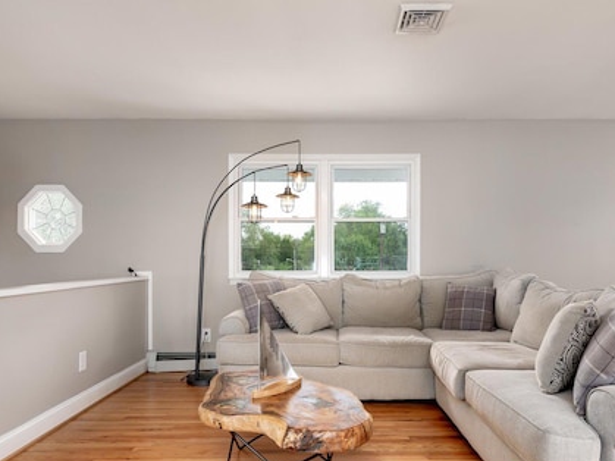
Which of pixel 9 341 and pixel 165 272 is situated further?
pixel 165 272

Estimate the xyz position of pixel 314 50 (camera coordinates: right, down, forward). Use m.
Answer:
(0.05, -1.14, 3.01)

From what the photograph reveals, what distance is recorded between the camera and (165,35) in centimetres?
286

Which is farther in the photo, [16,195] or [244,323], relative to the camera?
[16,195]

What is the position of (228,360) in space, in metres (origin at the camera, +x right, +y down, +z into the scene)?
(-0.59, 0.98, 3.47)

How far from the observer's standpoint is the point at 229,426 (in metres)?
1.89

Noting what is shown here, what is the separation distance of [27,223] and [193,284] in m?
1.71

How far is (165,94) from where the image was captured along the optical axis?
3892 mm

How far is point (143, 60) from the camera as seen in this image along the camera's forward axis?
3228mm

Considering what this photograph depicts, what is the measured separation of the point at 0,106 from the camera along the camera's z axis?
14.0ft

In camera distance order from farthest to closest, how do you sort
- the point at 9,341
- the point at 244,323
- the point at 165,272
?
the point at 165,272 > the point at 244,323 > the point at 9,341

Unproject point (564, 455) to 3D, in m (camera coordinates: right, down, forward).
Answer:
(0.87, 0.76, 1.49)

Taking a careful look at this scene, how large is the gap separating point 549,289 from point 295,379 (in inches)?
70.7

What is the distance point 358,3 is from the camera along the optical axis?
245 cm

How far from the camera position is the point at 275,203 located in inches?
182

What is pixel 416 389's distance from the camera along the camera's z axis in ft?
10.8

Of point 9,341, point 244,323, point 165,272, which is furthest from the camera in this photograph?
point 165,272

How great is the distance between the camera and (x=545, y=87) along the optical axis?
3.62 meters

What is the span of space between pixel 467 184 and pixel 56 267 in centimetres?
408

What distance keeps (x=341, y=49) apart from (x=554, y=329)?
2062 millimetres

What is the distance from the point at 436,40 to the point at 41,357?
308 centimetres

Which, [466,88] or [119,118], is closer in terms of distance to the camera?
[466,88]

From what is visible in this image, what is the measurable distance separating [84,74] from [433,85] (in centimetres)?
258
